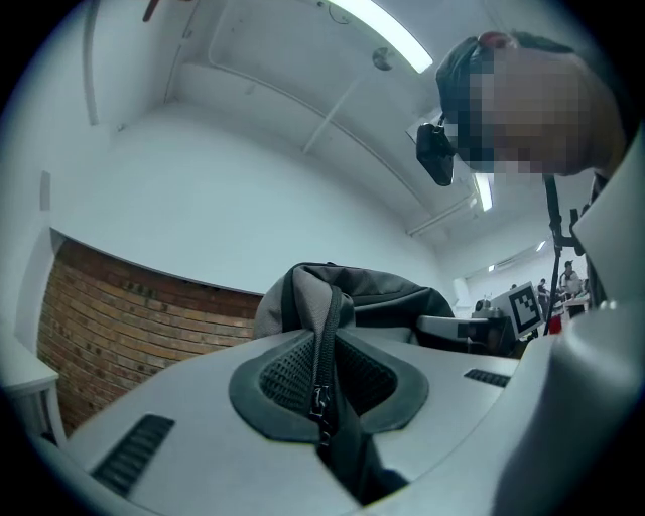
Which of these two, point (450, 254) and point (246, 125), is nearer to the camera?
point (246, 125)

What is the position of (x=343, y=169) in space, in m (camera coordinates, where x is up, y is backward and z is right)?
(1.068, -1.738, 0.234)

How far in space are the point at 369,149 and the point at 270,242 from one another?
5.010ft

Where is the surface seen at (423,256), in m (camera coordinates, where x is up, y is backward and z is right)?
(-0.022, -2.648, 1.933)

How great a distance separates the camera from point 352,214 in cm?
158.7

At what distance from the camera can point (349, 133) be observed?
1.342 meters

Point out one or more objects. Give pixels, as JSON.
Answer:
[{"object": "zip", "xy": [320, 393]}]

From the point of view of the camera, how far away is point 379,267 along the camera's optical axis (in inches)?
61.98

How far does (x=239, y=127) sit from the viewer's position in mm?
1058

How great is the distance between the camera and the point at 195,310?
64.6 centimetres

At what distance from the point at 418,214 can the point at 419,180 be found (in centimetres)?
76.6

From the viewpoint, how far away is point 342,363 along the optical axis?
91 mm

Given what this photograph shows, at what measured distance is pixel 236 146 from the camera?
0.981 m

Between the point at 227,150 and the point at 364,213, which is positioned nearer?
the point at 227,150

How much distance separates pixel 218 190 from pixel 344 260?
1.066 m

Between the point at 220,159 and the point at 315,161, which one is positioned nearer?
the point at 220,159

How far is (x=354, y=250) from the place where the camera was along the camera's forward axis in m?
1.403

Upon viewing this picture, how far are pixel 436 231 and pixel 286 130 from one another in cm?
339.8
